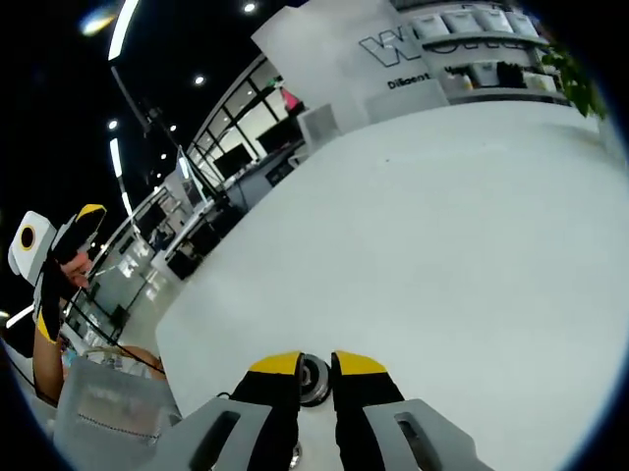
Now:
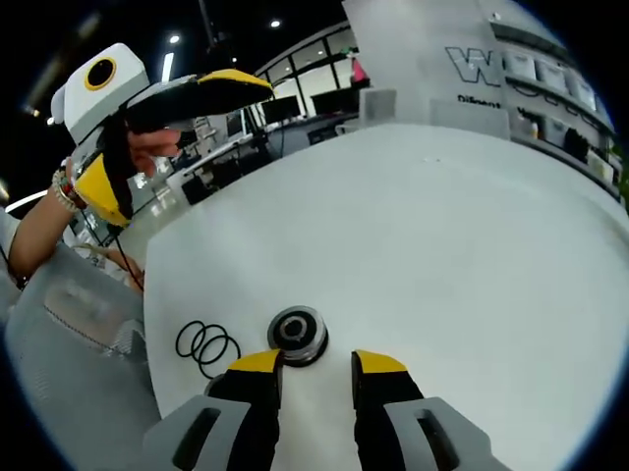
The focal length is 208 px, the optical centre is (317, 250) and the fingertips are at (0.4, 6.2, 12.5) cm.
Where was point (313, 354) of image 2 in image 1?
[322, 393]
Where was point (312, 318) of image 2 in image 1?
[312, 363]
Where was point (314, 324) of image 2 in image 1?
[316, 369]
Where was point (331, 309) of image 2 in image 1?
[336, 336]
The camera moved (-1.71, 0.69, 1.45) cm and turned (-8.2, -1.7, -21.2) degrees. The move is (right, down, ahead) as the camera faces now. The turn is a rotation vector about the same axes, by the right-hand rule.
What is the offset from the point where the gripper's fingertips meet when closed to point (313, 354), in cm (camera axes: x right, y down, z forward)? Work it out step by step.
In image 1: (322, 393)
Lens distortion: too large to triangulate
Depth ≈ 12.5 cm
Right of the camera ≈ -0.3 cm
Down from the camera ≈ 6.9 cm
From the fingertips = (right, down, depth) - fingertips = (-0.3, 6.9, 12.5) - (0.4, 6.2, 12.5) = (-0.7, 0.7, 0.0) cm
Between the fingers? yes
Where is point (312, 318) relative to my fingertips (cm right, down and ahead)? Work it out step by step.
In image 1: (312, 363)
Lens distortion: too large to triangulate
Depth ≈ 13.6 cm
Right of the camera ≈ -0.4 cm
Down from the camera ≈ 4.6 cm
From the fingertips = (right, down, depth) - fingertips = (-0.4, 4.6, 13.6) - (0.4, 6.2, 12.5) = (-0.8, -1.6, 1.1) cm
Between the fingers? maybe
